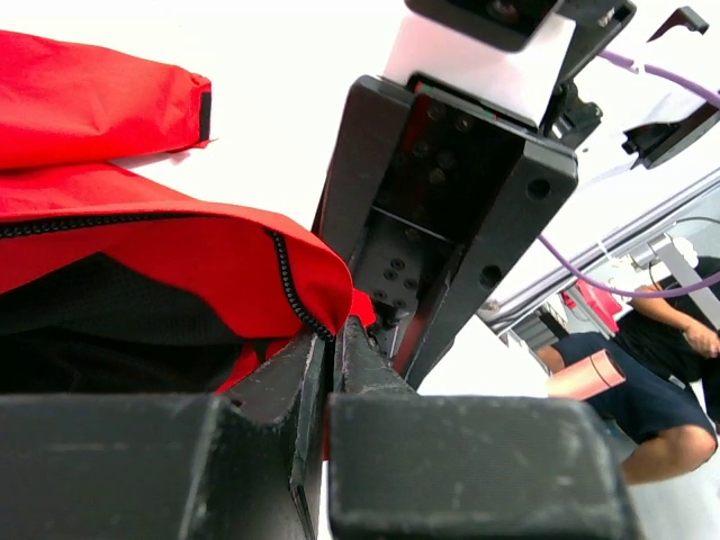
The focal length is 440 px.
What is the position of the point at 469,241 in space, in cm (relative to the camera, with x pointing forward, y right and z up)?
(15.3, 4.1, 1.1)

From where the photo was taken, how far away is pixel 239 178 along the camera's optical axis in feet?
1.773

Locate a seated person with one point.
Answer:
[641, 350]

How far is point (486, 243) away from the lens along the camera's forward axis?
14.8 cm

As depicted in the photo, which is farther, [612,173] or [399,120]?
[612,173]

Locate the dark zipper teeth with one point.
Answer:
[287, 282]

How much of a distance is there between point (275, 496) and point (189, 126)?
46.6 cm

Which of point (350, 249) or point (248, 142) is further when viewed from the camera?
point (248, 142)

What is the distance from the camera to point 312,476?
95mm

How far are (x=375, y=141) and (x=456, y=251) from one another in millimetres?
48

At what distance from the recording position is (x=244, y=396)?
78 mm

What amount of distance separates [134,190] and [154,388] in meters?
0.204

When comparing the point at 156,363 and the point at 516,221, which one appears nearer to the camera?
the point at 516,221

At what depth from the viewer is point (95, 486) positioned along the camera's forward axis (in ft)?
0.099

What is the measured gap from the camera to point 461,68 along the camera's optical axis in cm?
14.2

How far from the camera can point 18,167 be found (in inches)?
12.21

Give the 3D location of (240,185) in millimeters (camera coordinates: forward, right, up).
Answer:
(534, -135, 108)

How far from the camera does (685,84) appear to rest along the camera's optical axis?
34.6 centimetres

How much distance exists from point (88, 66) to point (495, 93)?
36.7 centimetres
